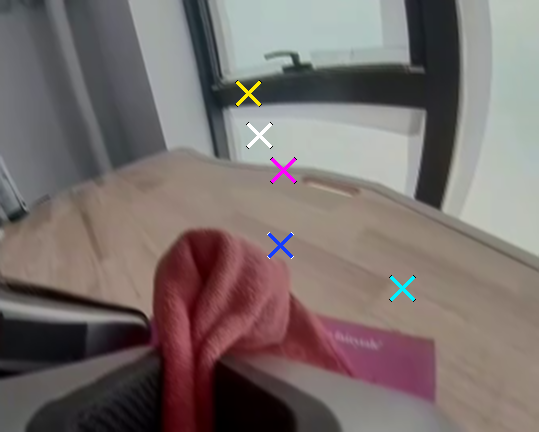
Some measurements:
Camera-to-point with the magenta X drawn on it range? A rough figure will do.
Estimated at 21 inches.
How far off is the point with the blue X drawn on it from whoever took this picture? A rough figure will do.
That's 12 inches.
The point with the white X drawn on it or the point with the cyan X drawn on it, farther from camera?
That's the point with the white X drawn on it.
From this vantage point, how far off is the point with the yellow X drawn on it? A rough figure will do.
Depth: 37 inches.
